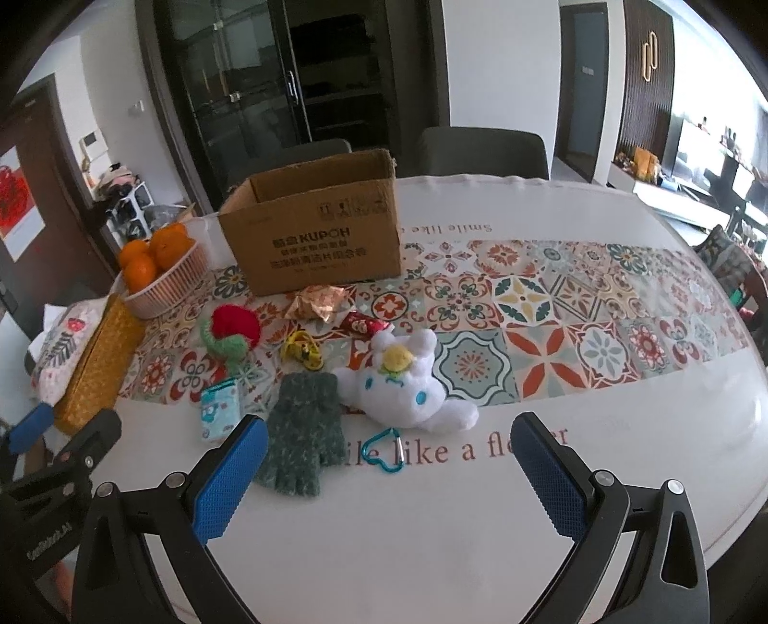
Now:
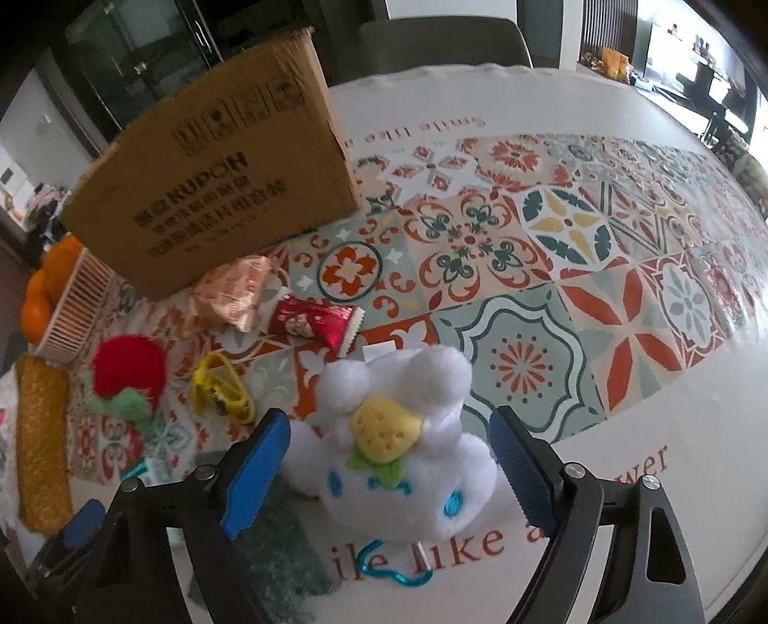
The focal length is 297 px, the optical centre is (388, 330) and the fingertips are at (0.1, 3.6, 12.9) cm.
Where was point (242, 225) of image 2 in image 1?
[334, 267]
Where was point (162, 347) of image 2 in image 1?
[259, 323]
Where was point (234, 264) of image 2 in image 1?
[325, 287]
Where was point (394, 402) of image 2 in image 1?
[404, 347]
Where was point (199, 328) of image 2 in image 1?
[293, 316]
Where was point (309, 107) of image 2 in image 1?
[388, 214]
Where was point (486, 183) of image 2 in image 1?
[478, 271]
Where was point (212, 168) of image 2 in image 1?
[330, 231]
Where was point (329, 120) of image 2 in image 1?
[396, 223]
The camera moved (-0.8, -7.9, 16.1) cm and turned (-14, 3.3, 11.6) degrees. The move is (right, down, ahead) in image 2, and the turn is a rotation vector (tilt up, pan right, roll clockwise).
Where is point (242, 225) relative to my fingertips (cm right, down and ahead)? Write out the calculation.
Same point in image 1: (334, 267)
Lens distortion: too large to triangulate
Depth ~ 20.4 cm
Right of the camera ~ -11.6 cm
Down from the camera ~ -8.3 cm
From the fingertips = (right, down, depth) - fingertips = (-11.6, -8.3, 20.4) - (0.1, 3.6, 12.9) = (-11.7, -11.9, 7.5) cm
Between the fingers? no
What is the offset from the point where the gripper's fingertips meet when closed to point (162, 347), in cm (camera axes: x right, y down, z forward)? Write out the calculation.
Same point in image 1: (259, 323)
Lens distortion: large, but it has little effect on this depth
With the camera's turn undone = (259, 323) rotated by (14, -3.3, -11.6) degrees = (228, 278)
Parallax in y = 278 - 347 = -69 px
Pixels from centre = 278 - 330 = -52 px
Depth = (focal length * move down - pixels from centre * move ahead) / parallax = (297 * (-7.9) - (-52) * 16.1) / (-69) = (-2346.3 - (-837.2)) / (-69) = -1509.1 / (-69) = 21.9 cm
Right of the camera ~ -21.2 cm
Down from the camera ~ 1.6 cm
From the fingertips = (right, down, depth) - fingertips = (-21.2, 1.6, 21.9) - (0.1, 3.6, 12.9) = (-21.3, -2.0, 9.0) cm
Between the fingers? no
